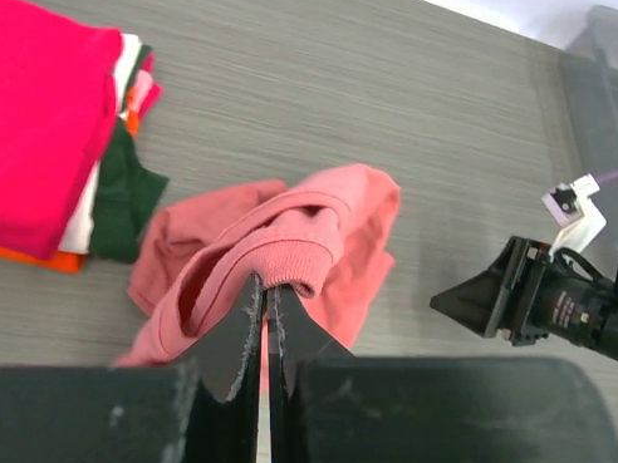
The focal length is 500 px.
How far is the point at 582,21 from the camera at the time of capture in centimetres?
77.8

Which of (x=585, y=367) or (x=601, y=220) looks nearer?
(x=601, y=220)

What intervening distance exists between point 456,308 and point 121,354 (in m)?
0.329

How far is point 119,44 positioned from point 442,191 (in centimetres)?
41.2

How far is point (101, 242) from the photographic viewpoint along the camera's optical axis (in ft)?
1.347

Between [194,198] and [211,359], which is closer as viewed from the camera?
[211,359]

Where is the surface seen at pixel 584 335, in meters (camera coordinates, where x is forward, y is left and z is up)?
(0.430, -0.234, -0.089)

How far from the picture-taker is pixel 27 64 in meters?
0.372

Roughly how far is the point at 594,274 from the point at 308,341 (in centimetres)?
45.3

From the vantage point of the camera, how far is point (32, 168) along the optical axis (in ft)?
1.130

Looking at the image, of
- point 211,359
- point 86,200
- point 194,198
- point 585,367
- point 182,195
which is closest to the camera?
point 211,359

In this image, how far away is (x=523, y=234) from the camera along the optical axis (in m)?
0.664

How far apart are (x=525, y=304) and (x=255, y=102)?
0.356m

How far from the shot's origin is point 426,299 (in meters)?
0.575

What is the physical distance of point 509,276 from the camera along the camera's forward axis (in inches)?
18.16

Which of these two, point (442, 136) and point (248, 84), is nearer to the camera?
point (248, 84)

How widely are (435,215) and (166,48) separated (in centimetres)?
37.5

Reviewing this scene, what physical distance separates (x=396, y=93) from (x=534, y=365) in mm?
658

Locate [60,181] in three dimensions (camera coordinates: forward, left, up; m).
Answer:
(0.353, 0.183, 0.037)

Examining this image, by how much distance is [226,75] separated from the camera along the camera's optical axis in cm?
56.7

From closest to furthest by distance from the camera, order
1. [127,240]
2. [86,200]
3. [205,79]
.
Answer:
1. [86,200]
2. [127,240]
3. [205,79]

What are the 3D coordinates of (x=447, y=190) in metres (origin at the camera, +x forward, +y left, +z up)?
(0.638, -0.176, 0.053)

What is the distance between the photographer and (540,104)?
75.9cm
